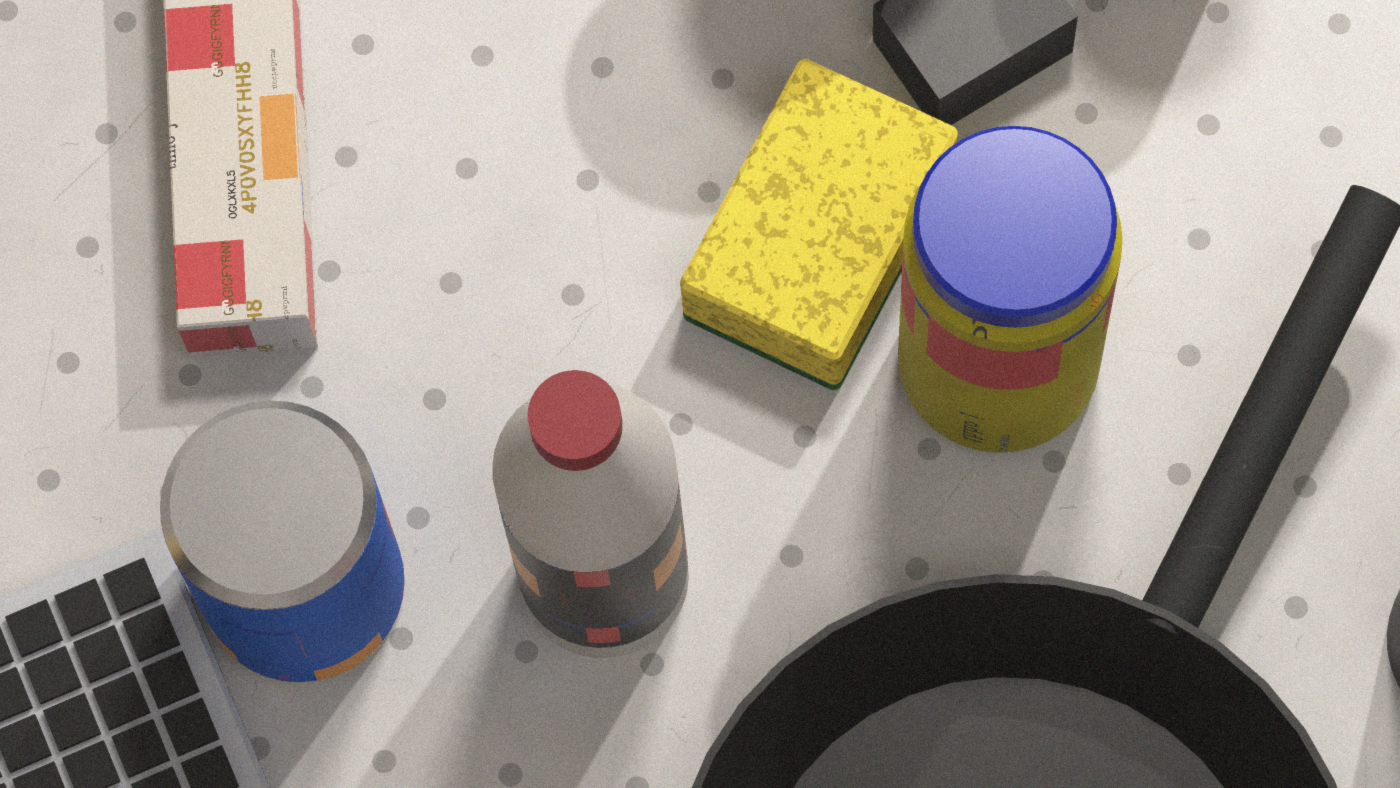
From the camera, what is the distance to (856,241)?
1.558 m

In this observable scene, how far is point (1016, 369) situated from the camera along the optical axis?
147.4 cm

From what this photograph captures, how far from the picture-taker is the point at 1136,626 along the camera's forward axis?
4.961 feet

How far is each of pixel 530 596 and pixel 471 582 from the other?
54 mm

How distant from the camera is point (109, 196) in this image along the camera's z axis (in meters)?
1.613

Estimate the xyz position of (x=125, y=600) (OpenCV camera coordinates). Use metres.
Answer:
(-0.207, 0.074, 1.547)

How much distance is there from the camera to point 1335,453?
1568mm

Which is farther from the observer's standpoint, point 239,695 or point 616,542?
point 239,695

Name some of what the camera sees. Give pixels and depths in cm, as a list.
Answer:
- sponge (814, 225): 156.0 cm
- bottle (593, 515): 141.0 cm

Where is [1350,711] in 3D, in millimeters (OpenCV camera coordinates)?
(233, 114, 1539)

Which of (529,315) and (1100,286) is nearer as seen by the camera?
(1100,286)

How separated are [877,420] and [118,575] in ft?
0.924

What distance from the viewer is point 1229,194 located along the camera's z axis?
1.601 m

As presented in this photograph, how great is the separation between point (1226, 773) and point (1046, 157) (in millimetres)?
239

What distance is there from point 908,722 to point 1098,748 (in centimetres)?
6.8

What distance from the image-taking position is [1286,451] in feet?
4.985

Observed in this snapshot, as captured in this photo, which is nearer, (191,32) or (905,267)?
(905,267)

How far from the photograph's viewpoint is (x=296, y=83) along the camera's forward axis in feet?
5.219
